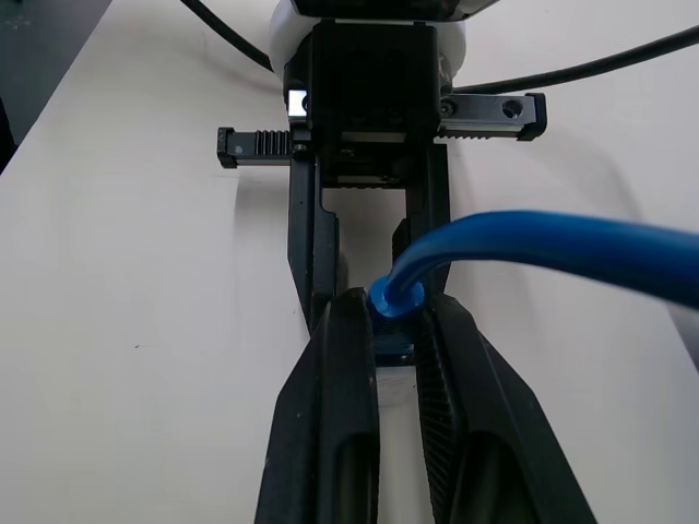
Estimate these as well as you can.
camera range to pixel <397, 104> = 11.7 cm
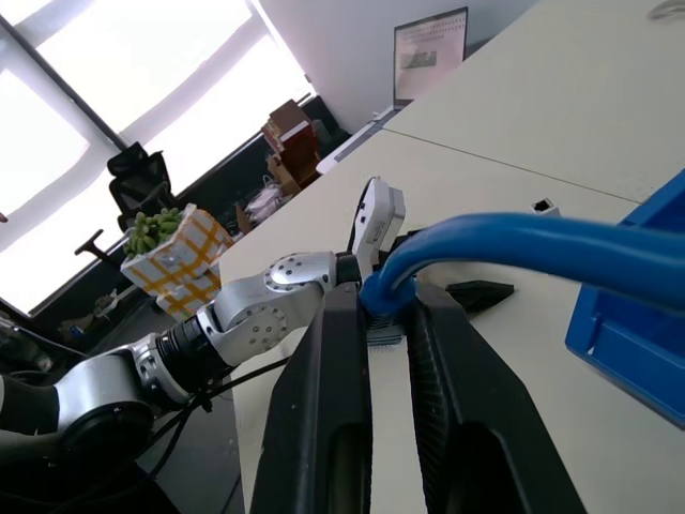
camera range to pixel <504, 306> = 32.6 cm
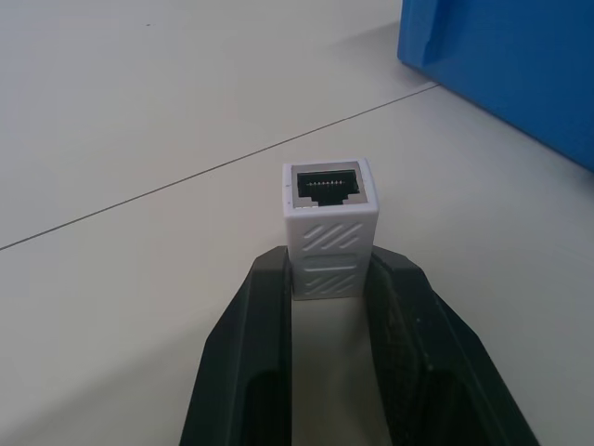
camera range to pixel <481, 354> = 6.2 cm
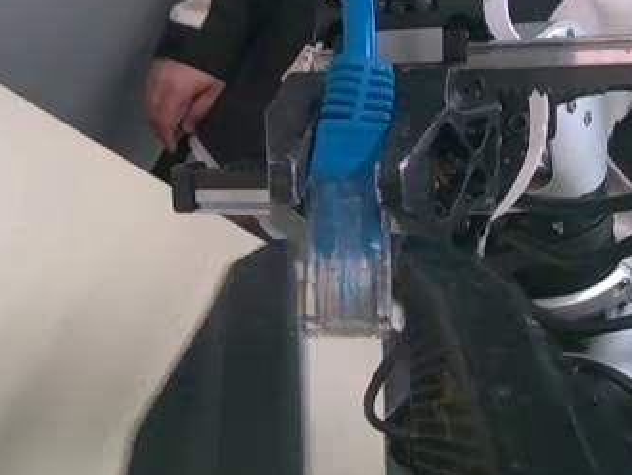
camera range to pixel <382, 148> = 11.9 cm
